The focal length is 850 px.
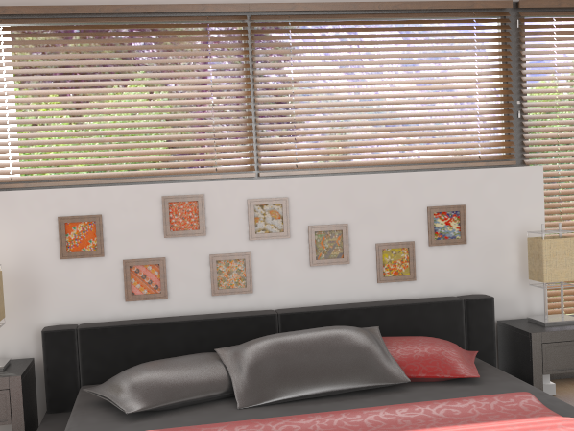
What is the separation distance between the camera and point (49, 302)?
13.1ft

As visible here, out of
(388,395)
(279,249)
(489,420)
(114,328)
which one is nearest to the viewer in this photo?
(489,420)

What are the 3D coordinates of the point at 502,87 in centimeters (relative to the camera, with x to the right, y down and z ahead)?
(117, -69, 461)

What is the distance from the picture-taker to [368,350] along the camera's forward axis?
348 cm

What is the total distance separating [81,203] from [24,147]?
0.53 metres

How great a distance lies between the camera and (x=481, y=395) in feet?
10.2

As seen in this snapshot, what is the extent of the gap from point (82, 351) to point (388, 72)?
7.05 ft

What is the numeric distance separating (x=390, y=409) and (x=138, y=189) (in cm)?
172

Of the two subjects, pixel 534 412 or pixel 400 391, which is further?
pixel 400 391

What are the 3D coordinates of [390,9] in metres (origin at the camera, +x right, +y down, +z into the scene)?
(0.54, -1.08, 4.49)

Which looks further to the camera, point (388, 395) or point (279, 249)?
point (279, 249)

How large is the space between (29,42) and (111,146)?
25.1 inches

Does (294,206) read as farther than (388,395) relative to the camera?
Yes

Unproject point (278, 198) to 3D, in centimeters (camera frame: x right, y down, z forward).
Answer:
(-4, -8, 415)

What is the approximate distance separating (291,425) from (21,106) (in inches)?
89.7

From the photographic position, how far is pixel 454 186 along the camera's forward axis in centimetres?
431

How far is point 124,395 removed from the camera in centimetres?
330

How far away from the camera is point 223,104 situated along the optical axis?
14.6 ft

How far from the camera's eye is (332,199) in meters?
4.21

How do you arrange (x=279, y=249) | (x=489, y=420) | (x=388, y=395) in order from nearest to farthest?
(x=489, y=420), (x=388, y=395), (x=279, y=249)

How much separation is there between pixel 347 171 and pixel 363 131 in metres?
0.23

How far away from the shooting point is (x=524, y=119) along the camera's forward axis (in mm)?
4638

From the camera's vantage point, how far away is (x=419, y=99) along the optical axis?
457 cm
